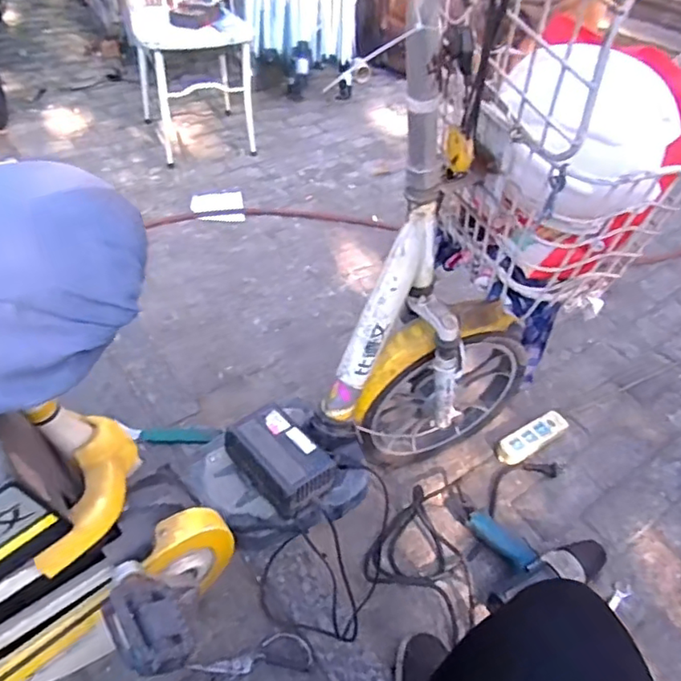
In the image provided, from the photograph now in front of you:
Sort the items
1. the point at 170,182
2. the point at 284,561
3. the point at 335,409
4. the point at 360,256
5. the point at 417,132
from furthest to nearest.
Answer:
the point at 170,182
the point at 360,256
the point at 284,561
the point at 335,409
the point at 417,132

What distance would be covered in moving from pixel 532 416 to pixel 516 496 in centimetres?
25.0

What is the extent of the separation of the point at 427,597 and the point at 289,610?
25.7cm

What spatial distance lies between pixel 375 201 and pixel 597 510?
1.39 metres

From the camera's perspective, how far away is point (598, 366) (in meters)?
1.60

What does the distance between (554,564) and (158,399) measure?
920 mm

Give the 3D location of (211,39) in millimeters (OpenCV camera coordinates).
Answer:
(-436, -1018, 1982)

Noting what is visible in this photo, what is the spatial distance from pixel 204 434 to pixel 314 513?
20.51 inches

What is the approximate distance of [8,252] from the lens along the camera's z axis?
392 mm

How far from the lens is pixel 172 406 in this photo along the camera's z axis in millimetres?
1351

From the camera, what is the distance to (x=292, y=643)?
0.99 meters

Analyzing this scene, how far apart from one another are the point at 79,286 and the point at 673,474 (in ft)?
4.59

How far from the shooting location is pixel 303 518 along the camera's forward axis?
2.839 feet

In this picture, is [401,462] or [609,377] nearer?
[401,462]

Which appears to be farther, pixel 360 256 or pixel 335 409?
pixel 360 256

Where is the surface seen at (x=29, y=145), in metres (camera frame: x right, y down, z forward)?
(-1.196, -0.748, 2.251)

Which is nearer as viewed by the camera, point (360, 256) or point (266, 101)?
point (360, 256)

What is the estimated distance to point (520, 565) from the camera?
1108 millimetres

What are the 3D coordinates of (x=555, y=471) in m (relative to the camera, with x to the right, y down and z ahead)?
(0.480, 0.294, 1.310)

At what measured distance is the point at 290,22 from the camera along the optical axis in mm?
2443

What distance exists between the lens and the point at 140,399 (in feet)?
4.52

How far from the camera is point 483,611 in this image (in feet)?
3.49

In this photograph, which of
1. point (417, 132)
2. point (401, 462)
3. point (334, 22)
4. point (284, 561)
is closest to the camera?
point (417, 132)
